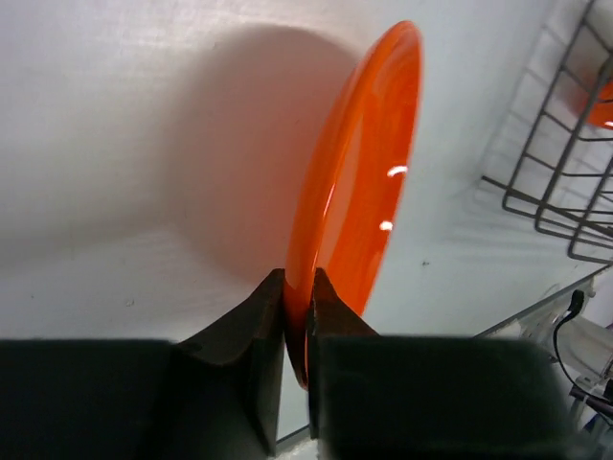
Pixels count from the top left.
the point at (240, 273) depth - 0.188 m
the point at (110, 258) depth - 0.149 m
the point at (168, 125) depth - 0.141 m
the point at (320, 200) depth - 0.111 m
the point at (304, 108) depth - 0.172 m
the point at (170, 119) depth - 0.141 m
